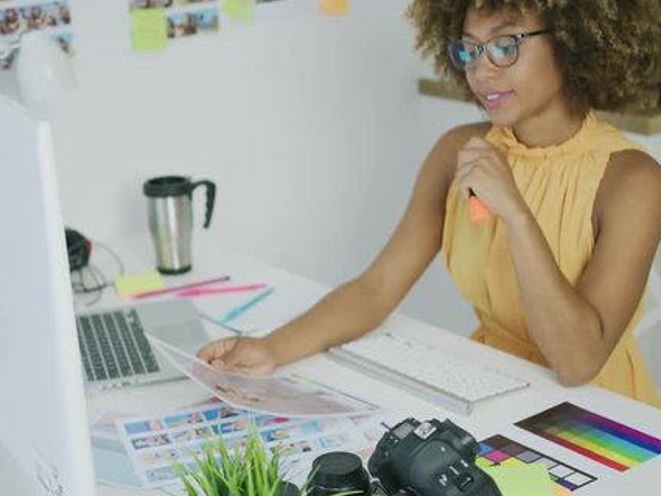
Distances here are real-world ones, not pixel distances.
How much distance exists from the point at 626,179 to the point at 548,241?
156 millimetres

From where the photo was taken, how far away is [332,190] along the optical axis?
8.97 feet

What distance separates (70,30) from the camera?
2255 millimetres

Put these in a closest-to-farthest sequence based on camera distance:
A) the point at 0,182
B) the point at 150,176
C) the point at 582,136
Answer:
the point at 0,182 < the point at 582,136 < the point at 150,176

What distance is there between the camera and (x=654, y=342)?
2.66m

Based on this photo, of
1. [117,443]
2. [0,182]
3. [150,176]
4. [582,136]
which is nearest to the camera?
[0,182]

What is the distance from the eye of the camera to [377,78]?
274 cm

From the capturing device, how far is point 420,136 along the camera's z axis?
286 cm

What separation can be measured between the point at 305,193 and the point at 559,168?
34.2 inches

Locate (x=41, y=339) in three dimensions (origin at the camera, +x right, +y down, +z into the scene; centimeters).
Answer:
(-26, 8, 113)

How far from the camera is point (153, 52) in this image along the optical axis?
7.77 feet

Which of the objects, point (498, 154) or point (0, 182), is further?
point (498, 154)

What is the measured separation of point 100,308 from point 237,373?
1.29ft

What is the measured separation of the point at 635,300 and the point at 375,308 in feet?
1.29

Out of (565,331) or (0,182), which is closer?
(0,182)

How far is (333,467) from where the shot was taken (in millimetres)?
1200

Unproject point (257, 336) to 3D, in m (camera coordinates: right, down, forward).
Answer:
(-0.11, 0.13, 1.91)

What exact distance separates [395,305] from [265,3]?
81 centimetres

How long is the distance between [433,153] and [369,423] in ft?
2.01

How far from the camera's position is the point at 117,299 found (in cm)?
211

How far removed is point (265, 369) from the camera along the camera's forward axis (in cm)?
178

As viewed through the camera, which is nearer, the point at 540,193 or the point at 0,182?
the point at 0,182

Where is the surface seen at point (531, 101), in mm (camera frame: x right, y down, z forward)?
(299, -218, 1871)
